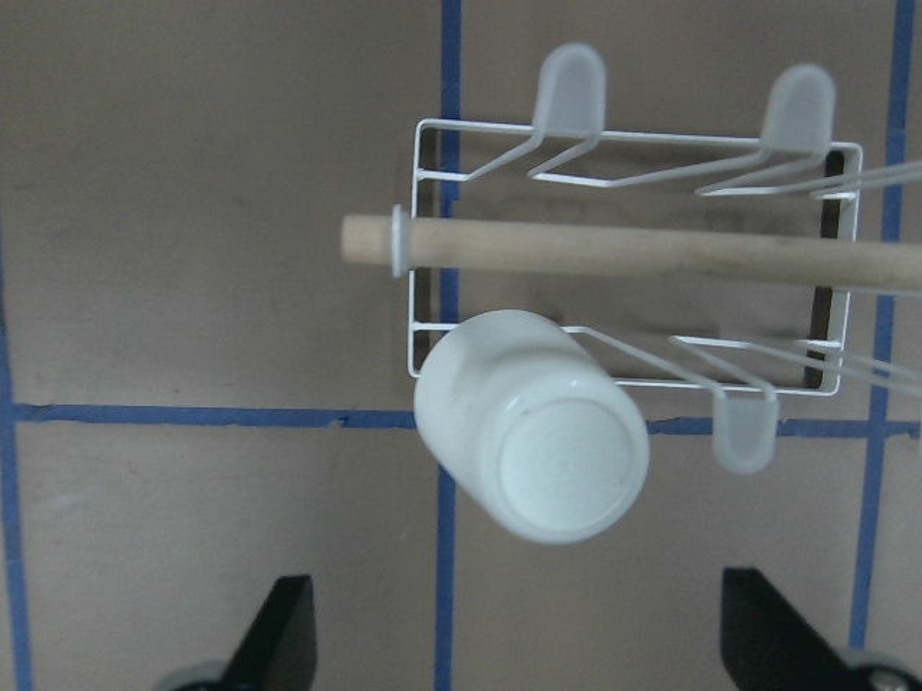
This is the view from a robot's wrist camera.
how much to nudge the hand left or right for the single wooden rod located at [649, 248]
In cm, please. Answer: right 4 centimeters
Along the line the hand is pointing, how far ahead of the fingertips does the single wooden rod located at [649, 248] lie (cm)? Answer: 3 centimeters
